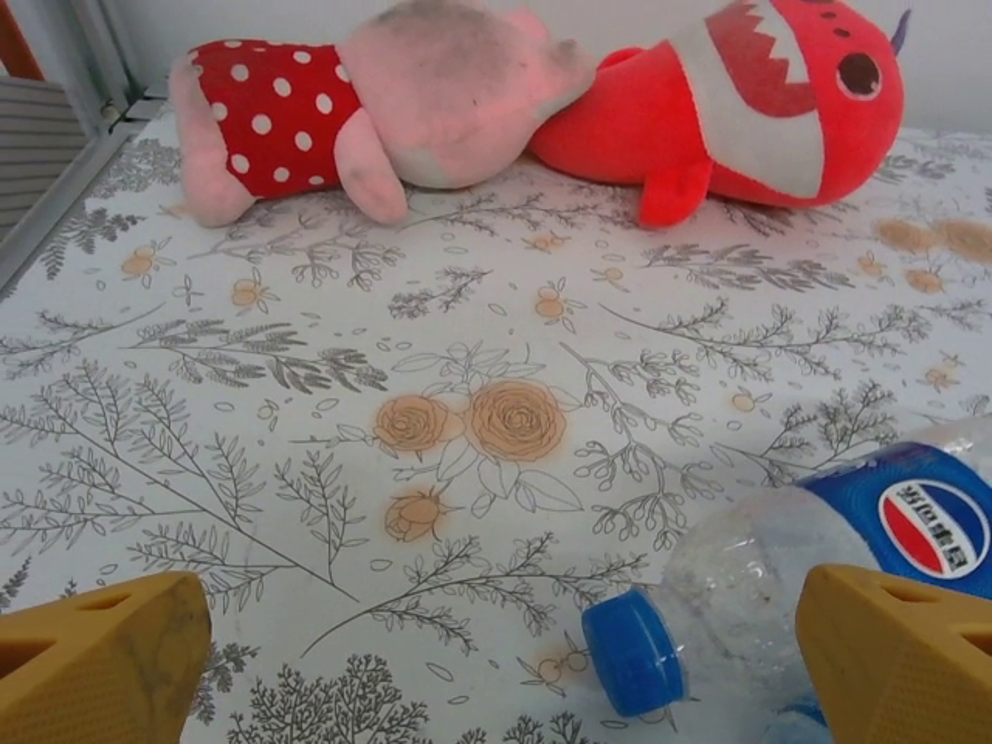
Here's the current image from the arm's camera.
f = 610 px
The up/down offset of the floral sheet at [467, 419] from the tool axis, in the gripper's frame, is 0.05 m down.
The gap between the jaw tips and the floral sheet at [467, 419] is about 0.15 m.
